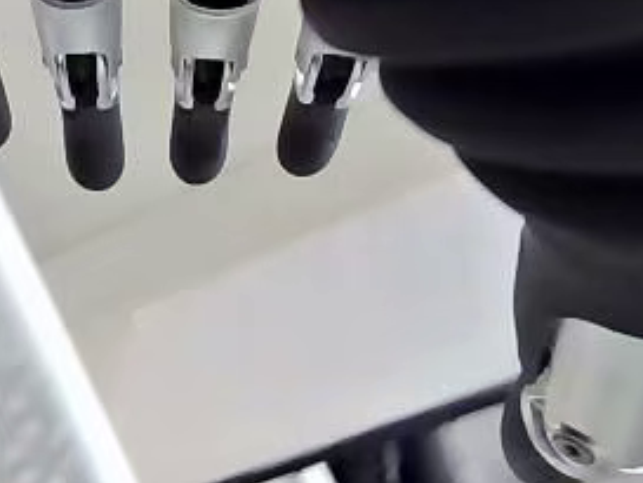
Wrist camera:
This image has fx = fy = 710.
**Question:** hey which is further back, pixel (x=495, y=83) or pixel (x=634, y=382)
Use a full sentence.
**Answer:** When pixel (x=495, y=83) and pixel (x=634, y=382) are compared by camera distance, the farther is pixel (x=634, y=382).

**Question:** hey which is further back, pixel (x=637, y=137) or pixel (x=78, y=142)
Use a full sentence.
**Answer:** When pixel (x=637, y=137) and pixel (x=78, y=142) are compared by camera distance, the farther is pixel (x=78, y=142).

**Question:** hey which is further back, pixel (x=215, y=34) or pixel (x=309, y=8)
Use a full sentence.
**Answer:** When pixel (x=215, y=34) and pixel (x=309, y=8) are compared by camera distance, the farther is pixel (x=215, y=34).

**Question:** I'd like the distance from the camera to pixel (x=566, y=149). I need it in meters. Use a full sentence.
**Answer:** The camera is separated from pixel (x=566, y=149) by 0.074 m.

